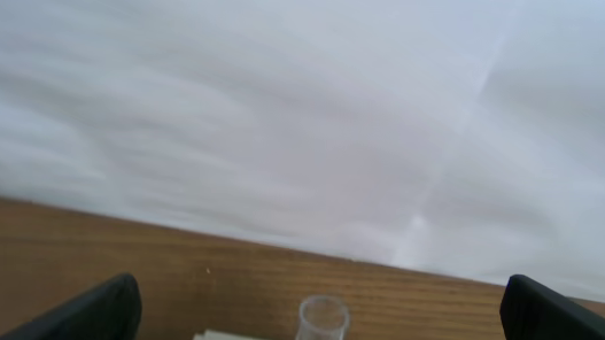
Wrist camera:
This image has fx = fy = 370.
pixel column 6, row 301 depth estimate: 24.1 centimetres.
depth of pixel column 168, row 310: 25.3 centimetres.
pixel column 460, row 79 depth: 23.1 centimetres.
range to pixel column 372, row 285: 29.9 centimetres.
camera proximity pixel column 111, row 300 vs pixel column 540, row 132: Pixel column 111, row 300.
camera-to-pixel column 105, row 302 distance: 8.8 centimetres.
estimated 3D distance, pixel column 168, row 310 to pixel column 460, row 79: 24.4 centimetres.
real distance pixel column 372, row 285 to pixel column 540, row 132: 16.8 centimetres.
